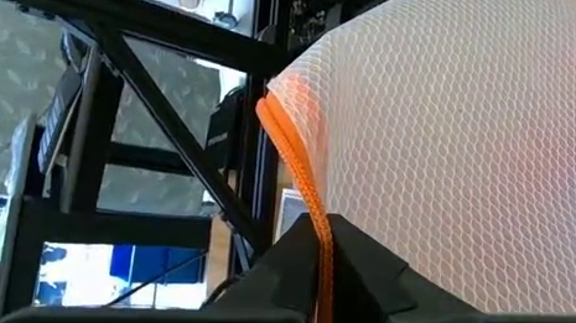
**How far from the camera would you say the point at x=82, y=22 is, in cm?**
The z-distance from the camera to the point at x=82, y=22 is 39.3 cm.

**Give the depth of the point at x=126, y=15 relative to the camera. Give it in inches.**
In camera coordinates, the point at x=126, y=15 has a depth of 16.2 in.

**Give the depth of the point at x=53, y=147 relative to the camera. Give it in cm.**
The range from the camera to the point at x=53, y=147 is 72.6 cm.

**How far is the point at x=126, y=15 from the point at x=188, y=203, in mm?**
Measured point to point, the point at x=126, y=15 and the point at x=188, y=203 are 1679 mm apart.

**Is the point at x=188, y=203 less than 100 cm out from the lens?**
No.

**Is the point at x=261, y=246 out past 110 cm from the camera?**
No.

